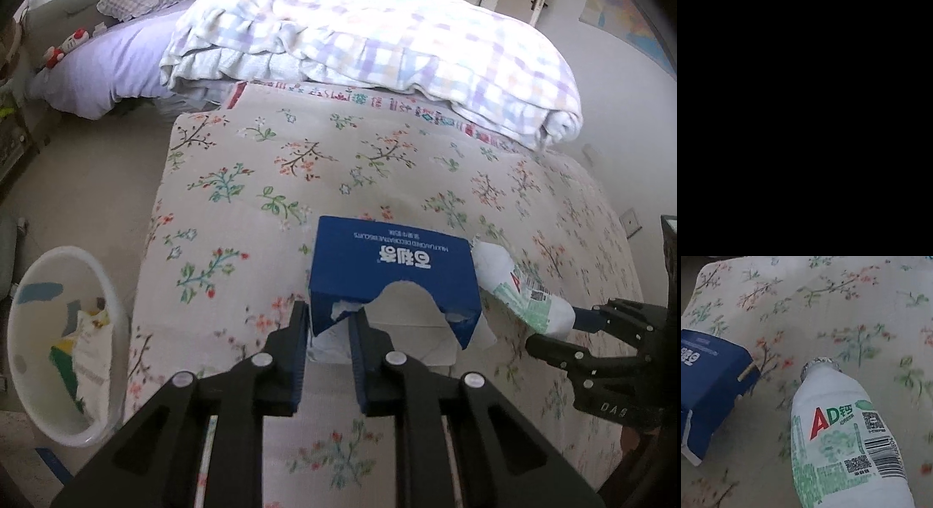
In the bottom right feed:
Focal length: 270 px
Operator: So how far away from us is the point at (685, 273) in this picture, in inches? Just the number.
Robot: 55
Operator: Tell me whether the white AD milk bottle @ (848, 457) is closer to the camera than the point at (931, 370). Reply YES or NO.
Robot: YES.
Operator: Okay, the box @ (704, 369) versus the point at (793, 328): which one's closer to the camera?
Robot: box @ (704, 369)
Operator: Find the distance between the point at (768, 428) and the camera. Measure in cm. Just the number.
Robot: 17
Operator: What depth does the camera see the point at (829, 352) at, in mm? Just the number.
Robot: 200
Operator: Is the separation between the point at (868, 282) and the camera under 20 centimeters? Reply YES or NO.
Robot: NO.
